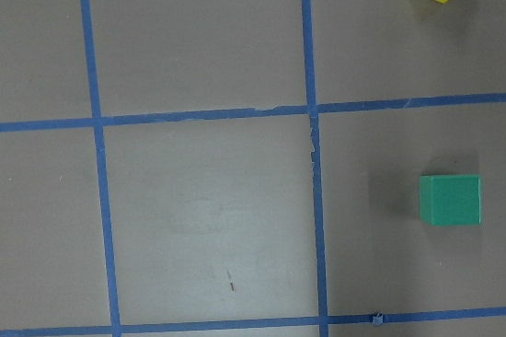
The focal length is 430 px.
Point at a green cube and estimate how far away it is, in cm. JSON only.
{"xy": [451, 202], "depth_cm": 42.3}
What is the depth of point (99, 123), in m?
0.47
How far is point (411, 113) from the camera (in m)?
0.47
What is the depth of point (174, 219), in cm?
48.1
